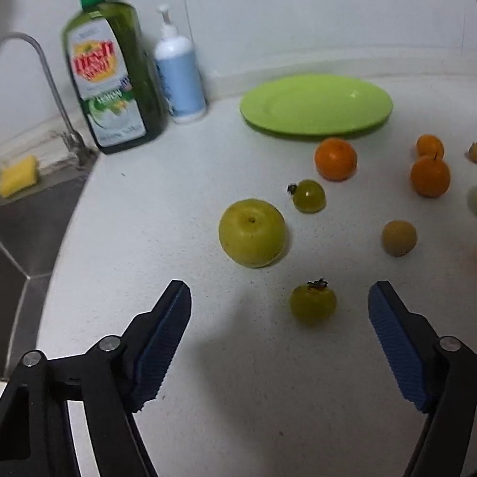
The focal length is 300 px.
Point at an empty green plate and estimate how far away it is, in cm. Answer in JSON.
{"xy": [315, 105], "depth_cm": 42.3}
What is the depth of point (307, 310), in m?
0.170
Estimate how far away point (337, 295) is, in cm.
19.7
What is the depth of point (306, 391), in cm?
14.9
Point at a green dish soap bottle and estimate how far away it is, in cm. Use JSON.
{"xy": [114, 73], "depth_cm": 31.6}
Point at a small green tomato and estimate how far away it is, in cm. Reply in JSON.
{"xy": [313, 303], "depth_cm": 17.0}
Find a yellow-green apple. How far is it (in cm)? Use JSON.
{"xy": [252, 233], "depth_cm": 19.4}
